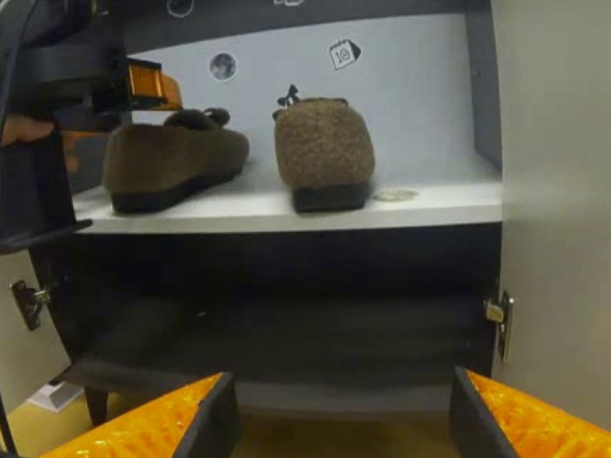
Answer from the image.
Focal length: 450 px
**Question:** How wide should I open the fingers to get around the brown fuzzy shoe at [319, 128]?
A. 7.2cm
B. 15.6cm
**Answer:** A.

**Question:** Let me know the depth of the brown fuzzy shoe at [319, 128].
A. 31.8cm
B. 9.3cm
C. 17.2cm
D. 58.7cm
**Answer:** A.

